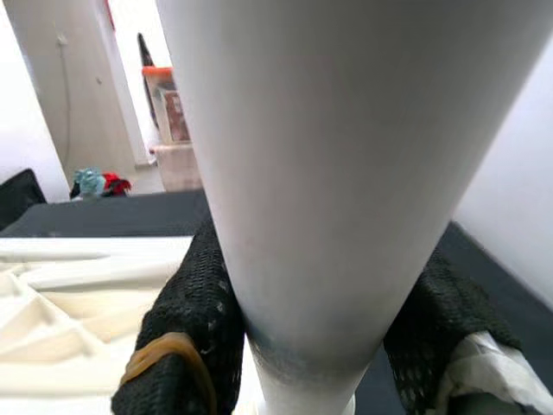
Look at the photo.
Depth of the spot at [359, 130] from the viewer in millimetres?

39

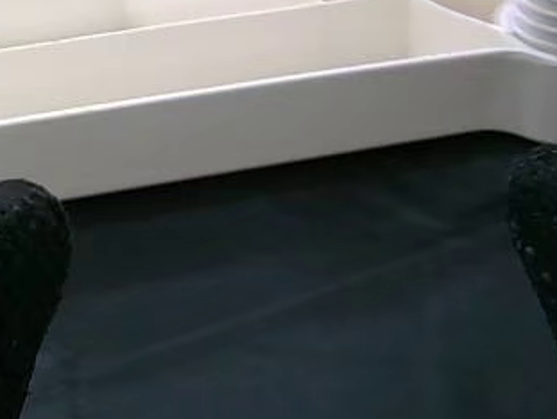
Depth of the spot at [396, 235] from the viewer in millimetres?

228

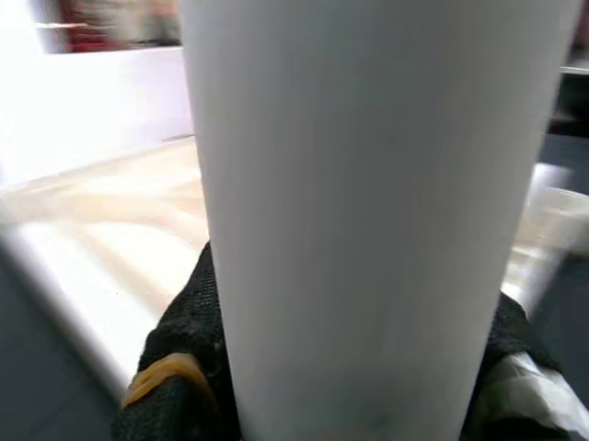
Depth of the spot at [63, 378] from the viewer in millimetres?

201

